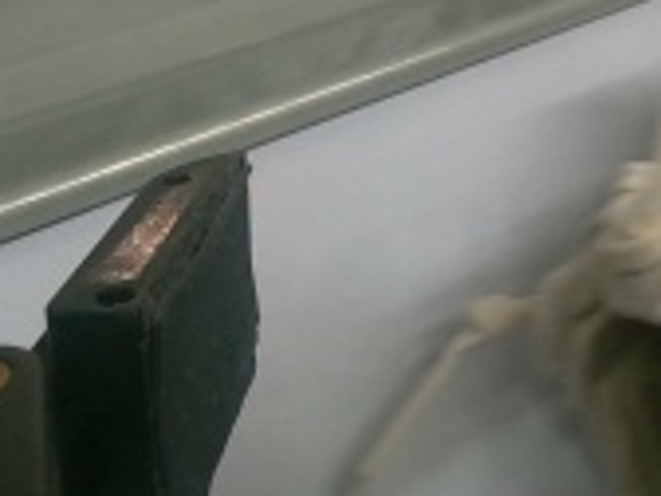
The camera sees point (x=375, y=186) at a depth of 7.9 in.
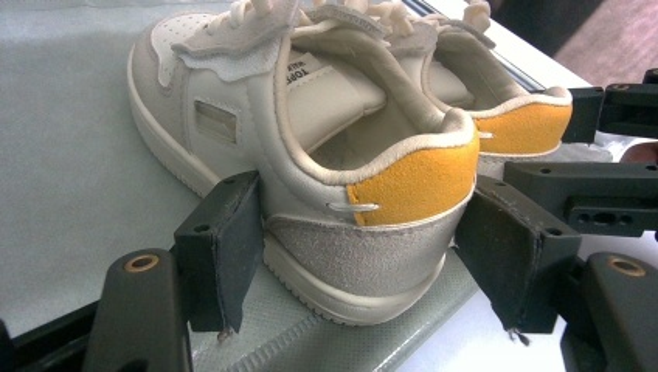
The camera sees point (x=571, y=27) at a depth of 38.4 in.
